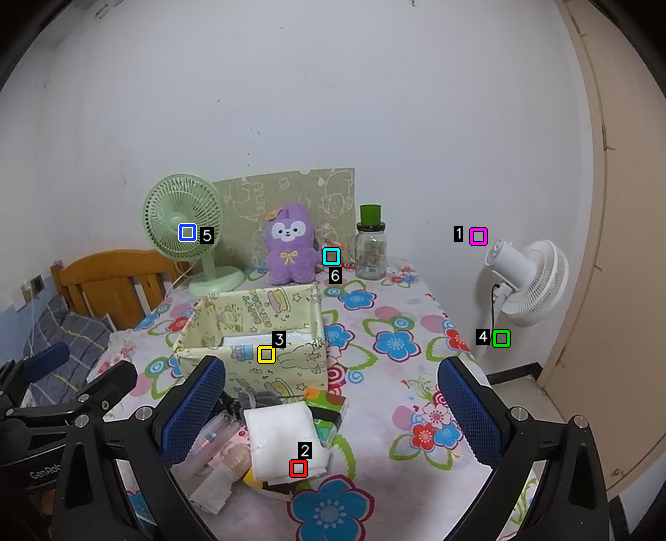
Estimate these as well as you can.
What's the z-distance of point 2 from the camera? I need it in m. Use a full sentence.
The estimated depth of point 2 from the camera is 0.191 m.

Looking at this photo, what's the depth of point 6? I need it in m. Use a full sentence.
Point 6 has a depth from the camera of 0.691 m.

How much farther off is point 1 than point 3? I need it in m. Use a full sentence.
Relative to the camera, point 1 is deeper than point 3 by 0.468 m.

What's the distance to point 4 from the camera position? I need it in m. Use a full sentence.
The scene depth at point 4 is 0.956 m.

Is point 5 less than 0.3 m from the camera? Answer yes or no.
No

